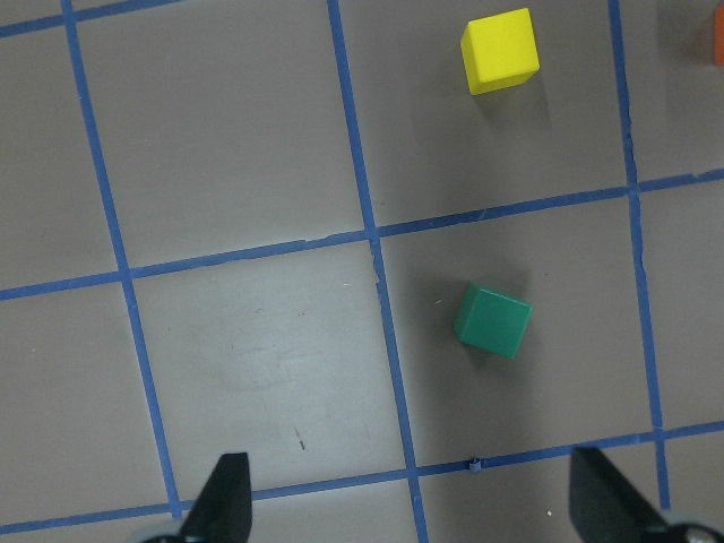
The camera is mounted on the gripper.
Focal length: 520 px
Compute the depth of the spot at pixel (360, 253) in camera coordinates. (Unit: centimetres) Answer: 49.4 cm
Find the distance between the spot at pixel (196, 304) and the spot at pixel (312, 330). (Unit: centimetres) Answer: 11.5 cm
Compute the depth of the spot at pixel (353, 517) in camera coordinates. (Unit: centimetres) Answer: 52.6 cm
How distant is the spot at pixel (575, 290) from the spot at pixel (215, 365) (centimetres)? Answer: 35.2 cm
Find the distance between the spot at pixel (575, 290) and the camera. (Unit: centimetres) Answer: 49.2 cm
